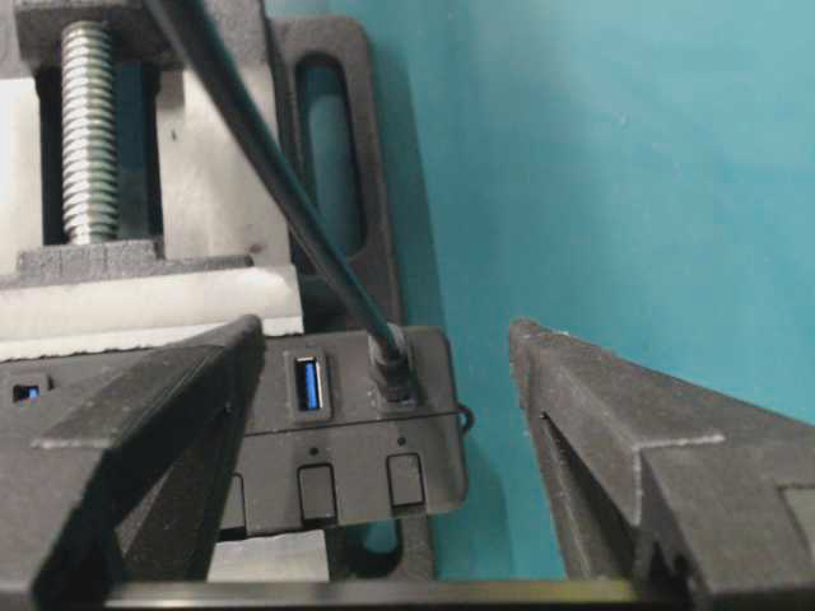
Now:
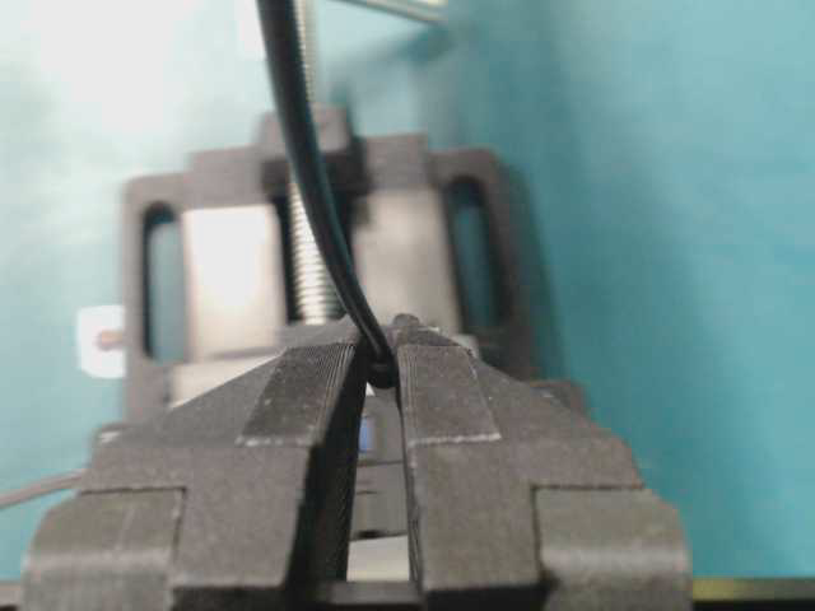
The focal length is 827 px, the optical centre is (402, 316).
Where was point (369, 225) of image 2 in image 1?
[178, 111]
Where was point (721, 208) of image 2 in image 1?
[644, 107]
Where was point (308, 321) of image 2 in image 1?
[75, 241]
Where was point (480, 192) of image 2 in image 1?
[342, 76]
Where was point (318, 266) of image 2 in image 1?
[92, 163]
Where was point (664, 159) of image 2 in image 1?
[576, 43]
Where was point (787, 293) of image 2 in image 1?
[719, 216]
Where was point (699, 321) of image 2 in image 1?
[611, 249]
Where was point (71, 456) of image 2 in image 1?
out of view
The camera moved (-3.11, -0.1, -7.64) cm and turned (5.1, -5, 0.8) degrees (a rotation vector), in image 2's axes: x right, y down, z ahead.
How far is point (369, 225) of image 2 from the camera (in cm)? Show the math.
Same point in image 1: (178, 111)
Lens distortion: small
Corrected for the turn = (178, 111) rotated by (-5.1, 5, -0.8) degrees = (255, 193)
Parallax in x = 255 − 369 = -114 px
Pixels from centre = 255 − 402 = -147 px
Depth = (focal length × move right − pixels from centre × move ahead) ÷ parallax = (827 × (-3.11) − (-147) × (-7.64)) ÷ (-114) = (-2571.97 − 1123.08) ÷ (-114) = -3695.05 ÷ (-114) = 32.4 cm
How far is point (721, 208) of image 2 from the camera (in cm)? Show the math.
Same point in image 1: (644, 107)
Lens distortion: small
Corrected for the turn = (644, 107) rotated by (-5.1, 5, -0.8) degrees = (717, 175)
Parallax in y = 175 − 208 = -33 px
Pixels from centre = 175 − 316 = -141 px
Depth = (focal length × move down − pixels from centre × move ahead) ÷ parallax = (827 × (-0.1) − (-141) × (-7.64)) ÷ (-33) = (-82.7 − 1077.24) ÷ (-33) = -1159.94 ÷ (-33) = 35.1 cm
